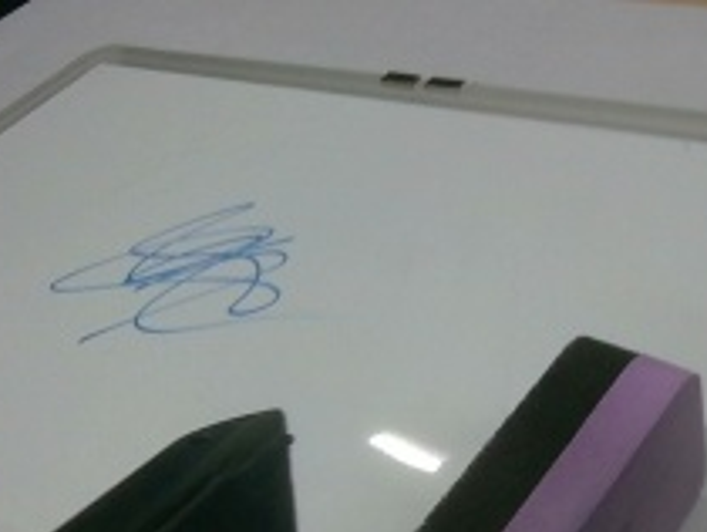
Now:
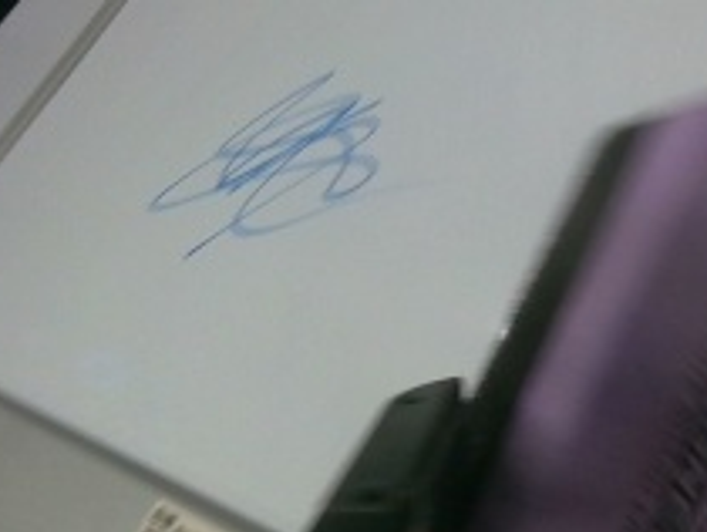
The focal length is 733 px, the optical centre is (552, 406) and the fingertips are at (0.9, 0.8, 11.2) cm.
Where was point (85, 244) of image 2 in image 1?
out of view
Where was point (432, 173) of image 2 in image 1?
[332, 309]
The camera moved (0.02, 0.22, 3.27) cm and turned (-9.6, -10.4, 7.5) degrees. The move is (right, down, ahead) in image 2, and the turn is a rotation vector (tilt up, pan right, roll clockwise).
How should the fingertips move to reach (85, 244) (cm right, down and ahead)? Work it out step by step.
In image 1: out of view, so can't triangulate
Depth by eye ≈ 28.6 cm
Right of the camera ≈ -18.4 cm
Down from the camera ≈ -6.4 cm
Offset = (right, down, depth) − fingertips = (-18.4, -6.4, 28.6) − (0.9, 0.8, 11.2) = (-19.3, -7.2, 17.4) cm
Between the fingers? no
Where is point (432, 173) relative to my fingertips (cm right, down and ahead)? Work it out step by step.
In image 1: (332, 309)
Lens distortion: small
Without the rotation = (332, 309) rotated by (9.6, 10.4, -7.5) degrees = (447, 208)
Disparity in y = 208 − 173 = 35 px
Pixels from centre = 208 − 406 = -198 px
Depth = (focal length × move down − pixels from centre × move ahead) / disparity = (733 × 0.22 − (-198) × 3.27) / 35 = (161.26 − (-647.46)) / 35 = 808.72 / 35 = 23.1 cm
Right of the camera = (x − centre x) × depth / focal length = (432 − 552) × 23.1 / 733 = -3.8 cm
Down from the camera = (y − centre y) × depth / focal length = (173 − 406) × 23.1 / 733 = -7.3 cm
Offset = (right, down, depth) − fingertips = (-3.8, -7.3, 23.1) − (0.9, 0.8, 11.2) = (-4.7, -8.1, 11.9) cm
Between the fingers? no
